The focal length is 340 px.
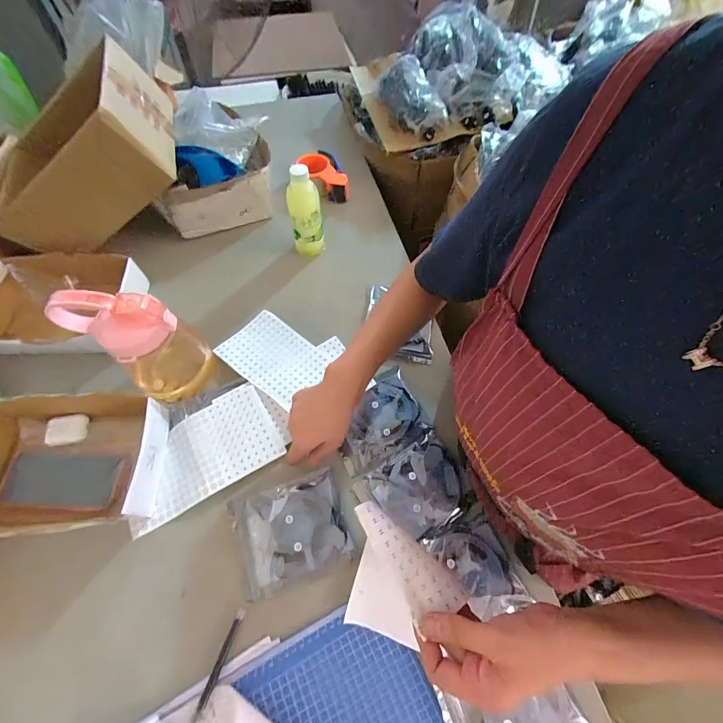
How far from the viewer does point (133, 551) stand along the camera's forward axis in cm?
43.8

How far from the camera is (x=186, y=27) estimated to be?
1.405 m

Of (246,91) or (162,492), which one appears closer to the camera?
(162,492)

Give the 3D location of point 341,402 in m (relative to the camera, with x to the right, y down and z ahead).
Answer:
(-0.026, 0.053, 0.435)

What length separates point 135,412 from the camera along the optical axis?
0.527 meters

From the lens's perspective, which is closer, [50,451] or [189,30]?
[50,451]

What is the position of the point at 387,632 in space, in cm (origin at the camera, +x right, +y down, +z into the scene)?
(3.0, 31.9, 39.4)

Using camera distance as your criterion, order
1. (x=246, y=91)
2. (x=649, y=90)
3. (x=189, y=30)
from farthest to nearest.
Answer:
(x=189, y=30) > (x=246, y=91) > (x=649, y=90)

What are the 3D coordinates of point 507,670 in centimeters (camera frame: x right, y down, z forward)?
(11.2, 23.9, 26.2)

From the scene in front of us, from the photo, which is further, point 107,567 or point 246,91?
point 246,91

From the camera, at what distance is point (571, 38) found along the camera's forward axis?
90.8 centimetres

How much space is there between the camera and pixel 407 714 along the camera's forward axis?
38.1 centimetres

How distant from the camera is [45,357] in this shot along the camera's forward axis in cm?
57.1

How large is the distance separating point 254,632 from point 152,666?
121mm

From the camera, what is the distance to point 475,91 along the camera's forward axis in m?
0.742

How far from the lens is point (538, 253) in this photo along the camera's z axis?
23.0cm

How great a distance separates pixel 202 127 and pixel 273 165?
0.167 metres

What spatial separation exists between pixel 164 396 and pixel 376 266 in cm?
47.3

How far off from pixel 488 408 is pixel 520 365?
5.8 cm

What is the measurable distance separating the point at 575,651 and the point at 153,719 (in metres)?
0.428

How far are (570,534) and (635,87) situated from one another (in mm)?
309

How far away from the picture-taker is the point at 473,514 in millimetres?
468

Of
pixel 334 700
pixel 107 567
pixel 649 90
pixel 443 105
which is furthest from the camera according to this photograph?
pixel 443 105
